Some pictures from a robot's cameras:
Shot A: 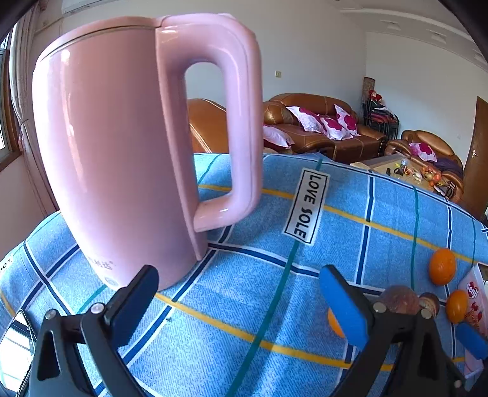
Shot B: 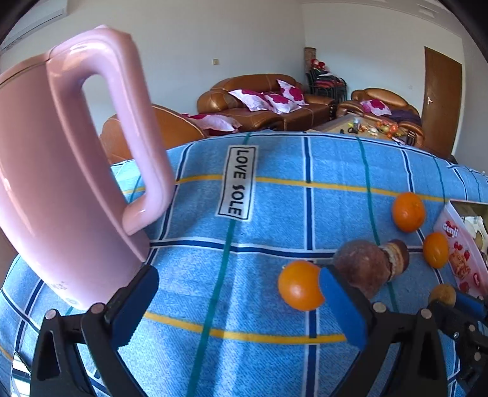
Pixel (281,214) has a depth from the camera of 7.6 in.
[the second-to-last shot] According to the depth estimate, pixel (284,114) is 80.8 in from the camera.
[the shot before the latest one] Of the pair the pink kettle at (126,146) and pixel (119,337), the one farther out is the pink kettle at (126,146).
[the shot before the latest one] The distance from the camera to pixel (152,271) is 3.7 in.
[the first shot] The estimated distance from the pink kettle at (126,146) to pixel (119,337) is 3.9 in.
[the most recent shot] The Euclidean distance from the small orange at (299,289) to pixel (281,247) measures 2.4 in.
